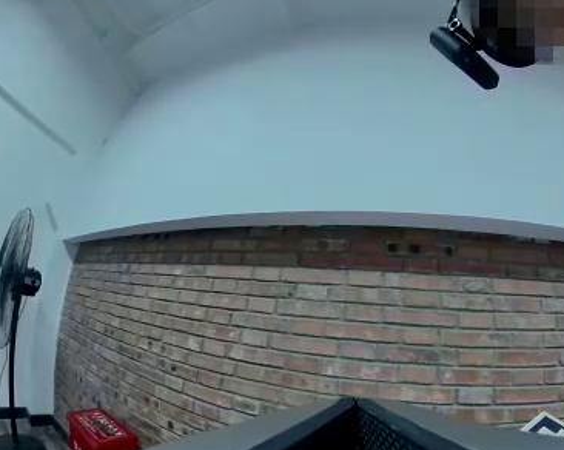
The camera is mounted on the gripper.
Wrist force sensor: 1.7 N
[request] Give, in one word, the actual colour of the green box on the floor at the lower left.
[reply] Red
[request] What's the length of the vector from the brick wall near (379, 327) to the spot at pixel (512, 127)?
[reply] I get 97.7 centimeters.
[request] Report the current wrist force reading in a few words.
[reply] 1.7 N
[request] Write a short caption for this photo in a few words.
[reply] Room with exposed brick wall
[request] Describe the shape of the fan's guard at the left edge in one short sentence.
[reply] The fan's guard is round.
